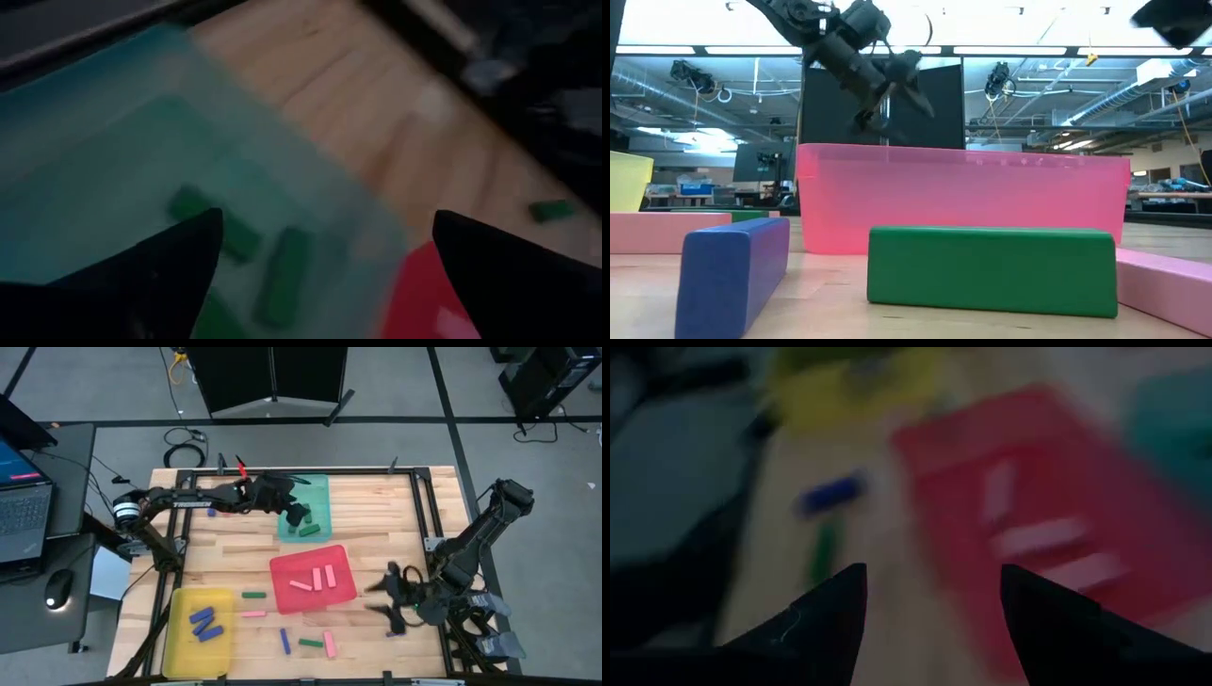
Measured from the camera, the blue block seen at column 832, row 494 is 37.9cm away.
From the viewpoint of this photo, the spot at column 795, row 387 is 46.4cm away.
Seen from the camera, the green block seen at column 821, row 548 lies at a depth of 34.5cm.
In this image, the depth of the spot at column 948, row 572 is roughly 31.5cm.
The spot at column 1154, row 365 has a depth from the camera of 47.2cm.
